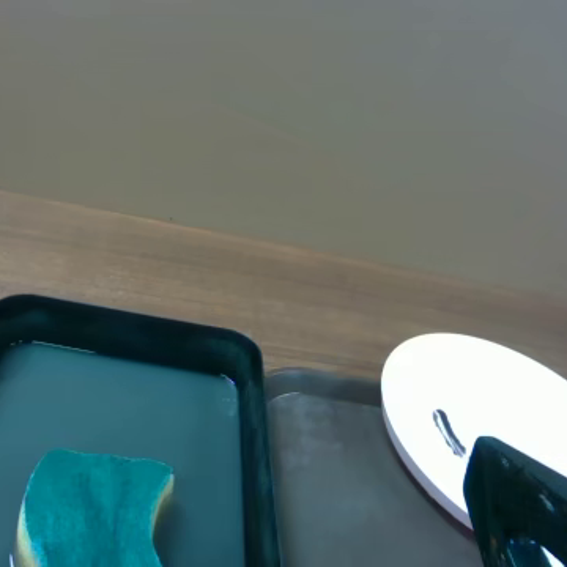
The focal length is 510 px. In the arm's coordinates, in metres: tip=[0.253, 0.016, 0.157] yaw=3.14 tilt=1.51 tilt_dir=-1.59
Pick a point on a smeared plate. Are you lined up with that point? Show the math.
Smeared plate: pixel (503, 418)
Where the gripper would land if lowered straight down: below the picture
Offset right in the picture ≈ 0.259 m
Offset up in the picture ≈ 0.219 m
Picture right, in the arm's axes = (cos(yaw), sin(yaw)) = (cos(3.14), sin(3.14)) = (-1.000, 0.002)
Picture up, in the arm's axes = (-sin(yaw), cos(yaw)) = (-0.002, -1.000)
Move = offset right · picture right + offset up · picture up = 0.259 · (-1.000, 0.002) + 0.219 · (-0.002, -1.000) = (-0.259, -0.218) m
Target = tip + move = (0.253, 0.016) + (-0.259, -0.218) = (-0.006, -0.202) m
Length of the move = √((-0.259)² + (-0.218)²) = 0.339 m
Lined up (within 0.02 m)? 0.339 ≥ 0.02, so no
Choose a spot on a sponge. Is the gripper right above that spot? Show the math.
Sponge: pixel (95, 503)
Where the gripper would land if lowered straight down: below the picture
Offset right in the picture ≈ -0.026 m
Offset up in the picture ≈ 0.092 m
Picture right, in the arm's axes = (cos(yaw), sin(yaw)) = (cos(3.14), sin(3.14)) = (-1.000, 0.002)
Picture up, in the arm's axes = (-sin(yaw), cos(yaw)) = (-0.002, -1.000)
Move = offset right · picture right + offset up · picture up = -0.026 · (-1.000, 0.002) + 0.092 · (-0.002, -1.000) = (0.026, -0.092) m
Target = tip + move = (0.253, 0.016) + (0.026, -0.092) = (0.279, -0.076) m
Length of the move = √(0.026² + (-0.092)²) = 0.096 m
Lined up (within 0.02 m)? 0.096 ≥ 0.02, so no
